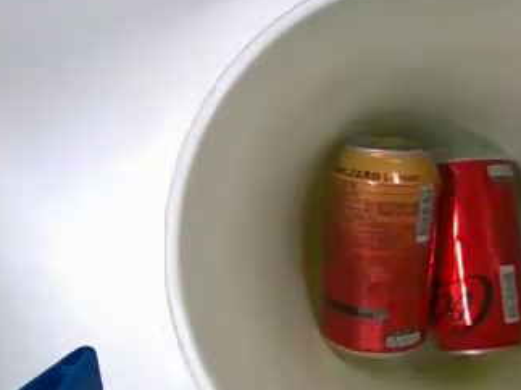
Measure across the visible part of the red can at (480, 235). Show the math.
Physical size ≈ 11.7 cm
Endpoints: (480, 158), (480, 352)
Size in pixels = 352 − 158 = 194 px
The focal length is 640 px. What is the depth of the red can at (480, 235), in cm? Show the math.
Depth = focal length × physical size / size in pixels = 640 × 11.7 / 194 = 38.6 cm
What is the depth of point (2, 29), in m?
0.53
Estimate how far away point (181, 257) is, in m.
0.23
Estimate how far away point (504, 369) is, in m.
0.36
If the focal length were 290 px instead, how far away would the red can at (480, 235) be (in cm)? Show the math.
Depth = focal length × physical size / size in pixels = 290 × 11.7 / 194 = 17.5 cm
